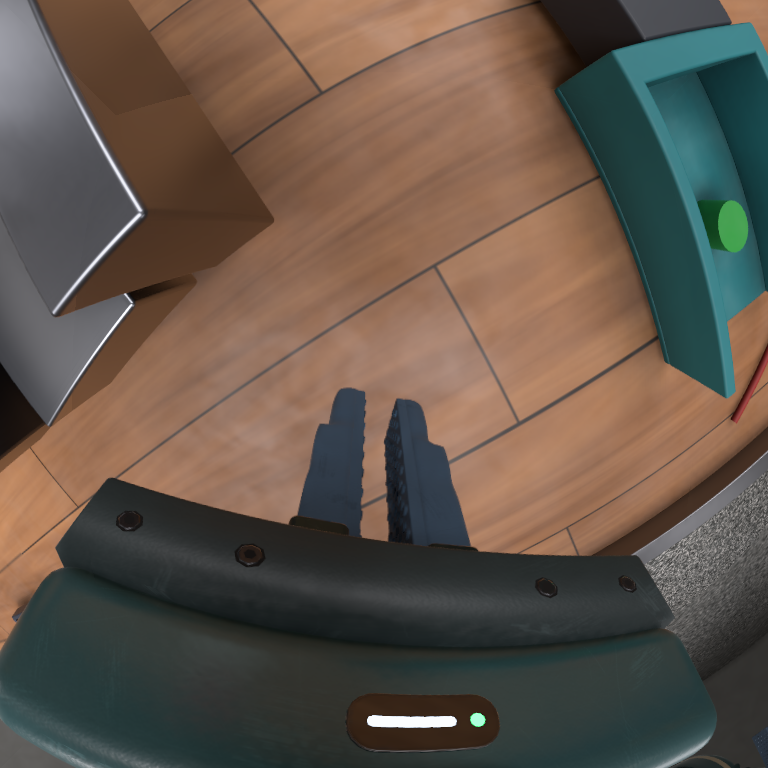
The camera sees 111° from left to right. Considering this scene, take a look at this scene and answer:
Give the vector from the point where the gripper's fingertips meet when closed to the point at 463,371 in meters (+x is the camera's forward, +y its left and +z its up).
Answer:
(0.090, -0.052, 0.020)

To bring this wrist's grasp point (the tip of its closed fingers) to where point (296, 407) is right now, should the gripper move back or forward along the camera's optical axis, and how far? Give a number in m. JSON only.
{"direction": "forward", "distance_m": 0.096}

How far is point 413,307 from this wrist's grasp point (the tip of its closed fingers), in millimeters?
96

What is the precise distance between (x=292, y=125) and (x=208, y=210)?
0.462 ft

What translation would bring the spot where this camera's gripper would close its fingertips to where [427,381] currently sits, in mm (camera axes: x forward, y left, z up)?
(92, -30, 14)

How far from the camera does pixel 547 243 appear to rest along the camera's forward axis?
0.213 meters

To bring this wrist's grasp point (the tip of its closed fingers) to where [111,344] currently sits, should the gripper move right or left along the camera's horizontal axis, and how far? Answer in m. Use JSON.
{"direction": "left", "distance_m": 0.097}

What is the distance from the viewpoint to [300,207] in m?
0.203

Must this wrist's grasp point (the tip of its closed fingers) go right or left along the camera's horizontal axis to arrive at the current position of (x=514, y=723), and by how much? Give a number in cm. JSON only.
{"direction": "right", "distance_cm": 2.0}

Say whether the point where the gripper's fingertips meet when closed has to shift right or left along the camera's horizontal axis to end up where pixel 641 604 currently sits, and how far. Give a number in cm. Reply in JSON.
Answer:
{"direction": "right", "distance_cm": 5.3}

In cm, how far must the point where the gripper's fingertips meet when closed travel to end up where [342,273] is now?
10.2

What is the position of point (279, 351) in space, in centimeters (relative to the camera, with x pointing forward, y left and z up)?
(23.4, 6.3, 2.0)

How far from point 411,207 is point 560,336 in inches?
4.80

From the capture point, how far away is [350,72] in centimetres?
17.4

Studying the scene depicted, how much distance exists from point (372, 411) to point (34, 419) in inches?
8.04

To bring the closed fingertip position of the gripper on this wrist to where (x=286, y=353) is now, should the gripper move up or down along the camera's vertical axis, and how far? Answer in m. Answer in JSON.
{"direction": "up", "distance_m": 0.031}

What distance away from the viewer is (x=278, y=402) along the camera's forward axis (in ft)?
0.810

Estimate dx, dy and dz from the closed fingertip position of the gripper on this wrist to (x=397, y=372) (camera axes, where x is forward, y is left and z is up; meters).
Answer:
(0.089, -0.012, 0.019)

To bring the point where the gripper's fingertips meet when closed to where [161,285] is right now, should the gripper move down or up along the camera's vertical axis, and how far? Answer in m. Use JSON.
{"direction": "up", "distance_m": 0.050}

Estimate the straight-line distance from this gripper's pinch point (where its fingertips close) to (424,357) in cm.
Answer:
9.5
